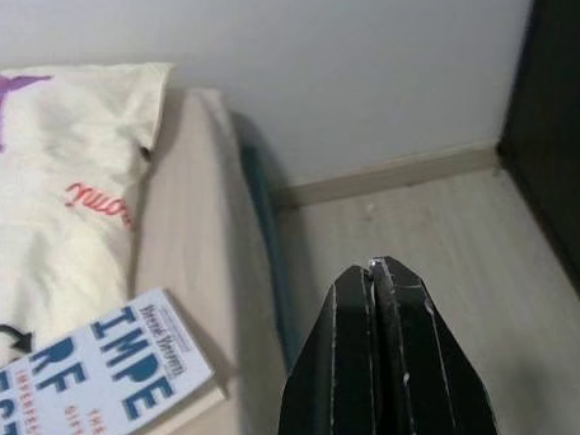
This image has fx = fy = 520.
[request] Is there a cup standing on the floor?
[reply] No, there is no cup on the visible floor.
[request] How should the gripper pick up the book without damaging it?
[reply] Grip it gently but firmly across its closed covers so that the pages don't bend or flap open.
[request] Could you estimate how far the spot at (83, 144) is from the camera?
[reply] It's about 666 millimeters away.
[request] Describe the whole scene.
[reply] A bed with a beige cover stands against a plain, light wall, with a cream printed pillow or cloth and a book lying on it. To the right is a bare, pale floor with a dark upright surface at the edge of the view. Black gripper fingers reach in from the bottom.
